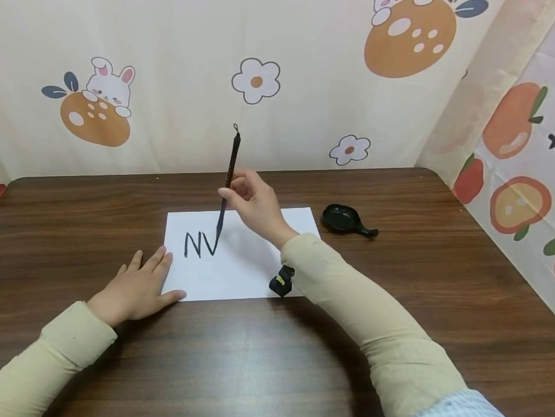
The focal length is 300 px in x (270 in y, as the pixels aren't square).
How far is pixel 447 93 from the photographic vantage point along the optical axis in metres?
0.64

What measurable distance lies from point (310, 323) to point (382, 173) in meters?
0.45

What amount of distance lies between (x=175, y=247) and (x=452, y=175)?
62.9 centimetres

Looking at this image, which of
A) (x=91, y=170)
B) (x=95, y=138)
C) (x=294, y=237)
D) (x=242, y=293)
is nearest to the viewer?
(x=294, y=237)

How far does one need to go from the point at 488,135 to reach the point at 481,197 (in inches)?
5.08

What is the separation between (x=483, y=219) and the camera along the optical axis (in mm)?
664

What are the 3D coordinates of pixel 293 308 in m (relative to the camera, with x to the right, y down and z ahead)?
(0.024, 0.174, 0.482)

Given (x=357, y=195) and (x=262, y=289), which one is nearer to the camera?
(x=262, y=289)

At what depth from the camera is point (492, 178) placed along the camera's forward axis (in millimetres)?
628

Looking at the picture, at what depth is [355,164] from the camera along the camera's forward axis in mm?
754

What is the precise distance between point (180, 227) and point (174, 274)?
0.11m

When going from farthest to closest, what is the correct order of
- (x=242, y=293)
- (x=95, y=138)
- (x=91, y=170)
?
(x=91, y=170) > (x=95, y=138) > (x=242, y=293)

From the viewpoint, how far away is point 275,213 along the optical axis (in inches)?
17.79

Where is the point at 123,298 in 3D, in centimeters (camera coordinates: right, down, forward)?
(-20.1, 13.1, 36.7)

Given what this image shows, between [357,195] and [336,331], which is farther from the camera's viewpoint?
[357,195]

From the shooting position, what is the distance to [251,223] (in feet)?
1.46

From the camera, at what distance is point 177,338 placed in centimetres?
42.5

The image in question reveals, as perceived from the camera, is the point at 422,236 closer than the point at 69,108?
No

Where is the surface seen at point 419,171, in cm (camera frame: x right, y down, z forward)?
(32.9, -9.9, 78.0)

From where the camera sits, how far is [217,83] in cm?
52.6

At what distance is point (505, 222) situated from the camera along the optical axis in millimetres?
613

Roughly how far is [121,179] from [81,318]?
41.3cm

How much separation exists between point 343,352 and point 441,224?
37.0 cm
